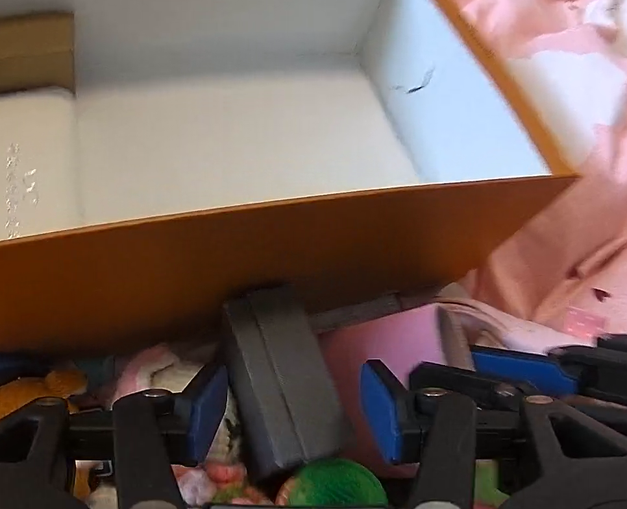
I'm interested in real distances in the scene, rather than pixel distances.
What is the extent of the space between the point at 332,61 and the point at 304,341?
268 mm

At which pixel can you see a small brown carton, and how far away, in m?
(29, 48), 0.235 m

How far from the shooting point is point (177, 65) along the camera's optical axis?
1.088 ft

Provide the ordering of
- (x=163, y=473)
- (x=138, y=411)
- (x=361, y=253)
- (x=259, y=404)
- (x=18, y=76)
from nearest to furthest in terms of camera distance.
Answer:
(x=163, y=473), (x=138, y=411), (x=259, y=404), (x=361, y=253), (x=18, y=76)

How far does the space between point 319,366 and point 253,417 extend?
33 mm

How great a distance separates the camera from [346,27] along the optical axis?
0.36 m

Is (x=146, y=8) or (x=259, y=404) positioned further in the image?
(x=146, y=8)

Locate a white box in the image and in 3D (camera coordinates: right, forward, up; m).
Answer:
[29,162], at (-0.160, 0.238, 0.053)

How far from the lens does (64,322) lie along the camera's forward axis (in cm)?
17.6

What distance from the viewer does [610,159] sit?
0.960 feet

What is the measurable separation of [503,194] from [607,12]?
504 mm

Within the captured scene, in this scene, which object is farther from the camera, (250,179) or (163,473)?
(250,179)

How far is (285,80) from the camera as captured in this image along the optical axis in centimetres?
35.5

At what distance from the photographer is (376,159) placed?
13.57 inches

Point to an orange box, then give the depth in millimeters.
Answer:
[191,278], 180 millimeters

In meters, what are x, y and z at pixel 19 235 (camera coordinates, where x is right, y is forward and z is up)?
(-0.151, 0.217, 0.010)

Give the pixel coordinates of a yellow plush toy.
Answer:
(34,388)

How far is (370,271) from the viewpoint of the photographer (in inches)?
9.37

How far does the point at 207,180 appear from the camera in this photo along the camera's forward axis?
0.972 feet

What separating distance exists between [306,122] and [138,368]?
0.22m

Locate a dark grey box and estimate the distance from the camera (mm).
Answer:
(282,381), 184 mm

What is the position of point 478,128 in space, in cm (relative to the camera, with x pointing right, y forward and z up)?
(10.3, 28.2, 7.8)
